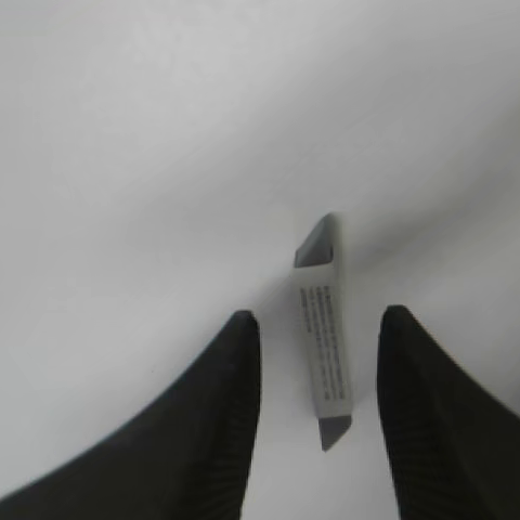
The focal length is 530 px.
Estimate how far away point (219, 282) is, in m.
0.14
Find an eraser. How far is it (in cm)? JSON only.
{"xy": [323, 347], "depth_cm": 13.5}
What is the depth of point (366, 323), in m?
0.15
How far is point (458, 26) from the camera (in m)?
0.12
